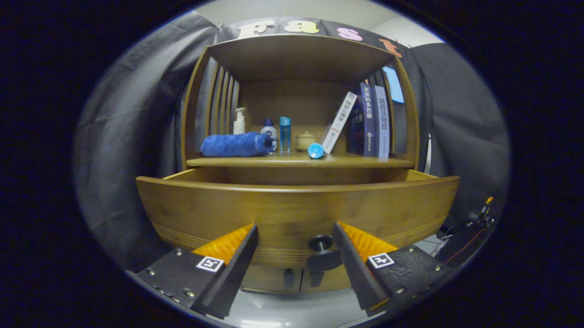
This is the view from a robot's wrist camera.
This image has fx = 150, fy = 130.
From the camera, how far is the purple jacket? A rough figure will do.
Not in view.
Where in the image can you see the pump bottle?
column 238, row 121
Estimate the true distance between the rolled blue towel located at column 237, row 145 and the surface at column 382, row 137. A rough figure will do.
~38 centimetres.
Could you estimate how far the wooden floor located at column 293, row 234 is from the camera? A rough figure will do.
Not in view.
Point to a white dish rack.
Not visible.
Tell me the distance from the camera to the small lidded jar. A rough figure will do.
~51 centimetres.
